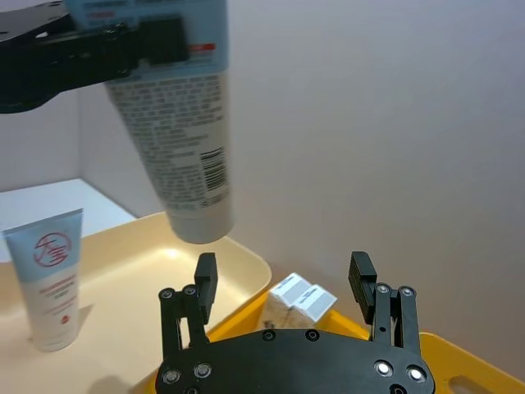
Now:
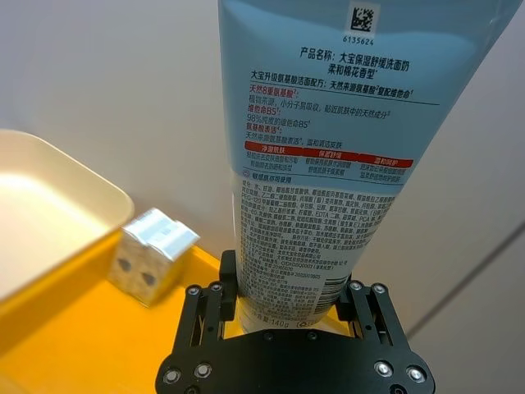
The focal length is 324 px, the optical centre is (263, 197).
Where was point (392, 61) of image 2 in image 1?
moved
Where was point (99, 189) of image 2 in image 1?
[240, 257]
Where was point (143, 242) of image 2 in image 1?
[288, 304]
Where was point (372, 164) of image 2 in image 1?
moved
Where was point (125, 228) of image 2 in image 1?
[270, 290]
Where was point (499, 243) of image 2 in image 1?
out of view
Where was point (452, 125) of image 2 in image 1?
out of view
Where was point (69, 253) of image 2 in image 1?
[217, 316]
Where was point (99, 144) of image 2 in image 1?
[240, 218]
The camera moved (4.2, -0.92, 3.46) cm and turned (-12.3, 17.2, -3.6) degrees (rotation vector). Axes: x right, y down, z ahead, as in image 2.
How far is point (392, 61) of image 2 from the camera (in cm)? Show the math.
In image 1: it moved, so can't triangulate
Depth: about 8.1 cm
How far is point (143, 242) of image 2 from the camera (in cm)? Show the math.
In image 1: (288, 304)
Lens distortion: small
With the camera's turn undone = (288, 304) rotated by (12.3, -17.2, 3.6) degrees = (186, 230)
Shift in x = 186 - 143 = 43 px
Pixels from centre = 186 - 263 = -77 px
Depth = (focal length * move right - pixels from centre * move ahead) / shift = (324 * 4.2 - (-77) * 3.46) / 43 = (1360.8 - (-266.42)) / 43 = 1627.22 / 43 = 37.8 cm
